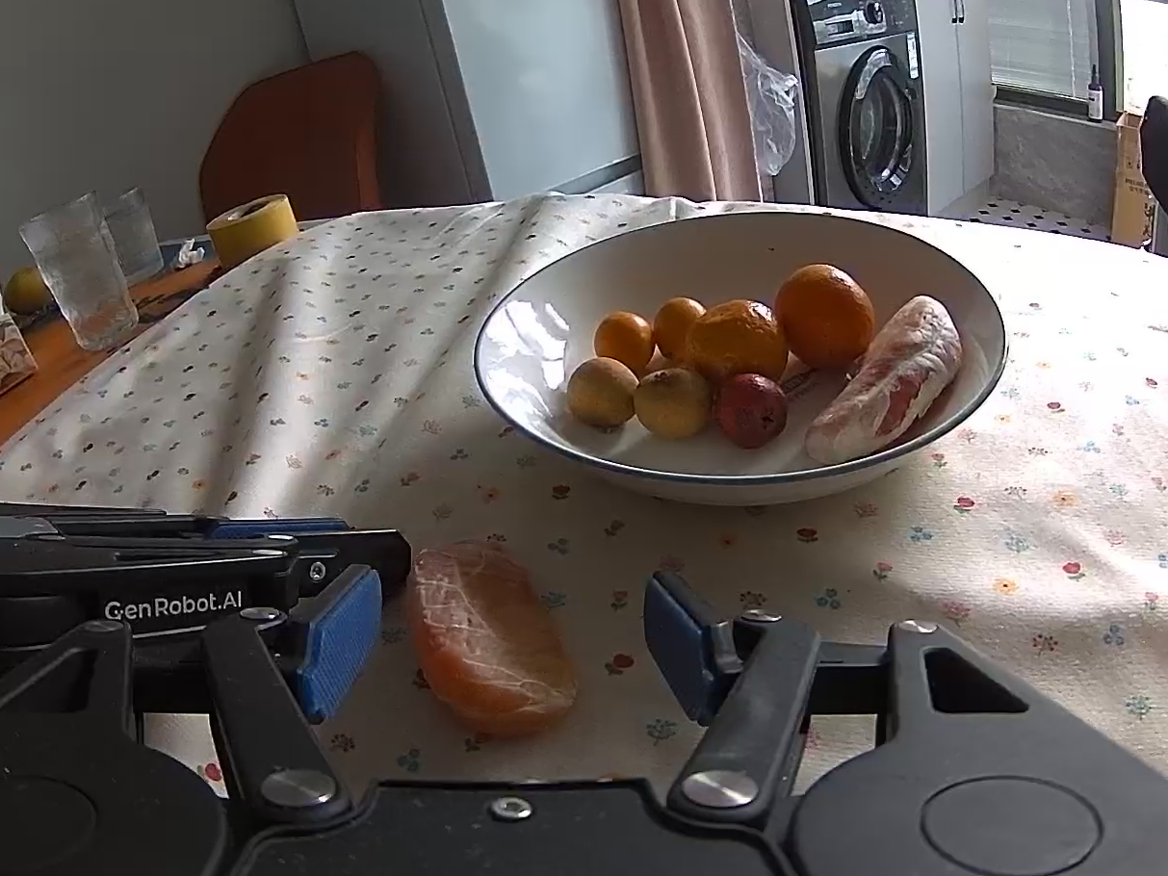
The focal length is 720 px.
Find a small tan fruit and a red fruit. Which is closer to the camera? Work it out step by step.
Small tan fruit: at (598, 393), depth ≈ 26.2 cm
Red fruit: at (748, 410), depth ≈ 23.0 cm
Comparison: 23.0 < 26.2
Closer to the camera: red fruit
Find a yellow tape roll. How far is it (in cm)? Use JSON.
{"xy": [250, 227], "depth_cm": 57.9}
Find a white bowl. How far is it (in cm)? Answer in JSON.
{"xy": [534, 336], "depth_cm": 30.2}
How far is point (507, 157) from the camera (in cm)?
106.2
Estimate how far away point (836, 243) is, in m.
0.306
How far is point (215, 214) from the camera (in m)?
1.289
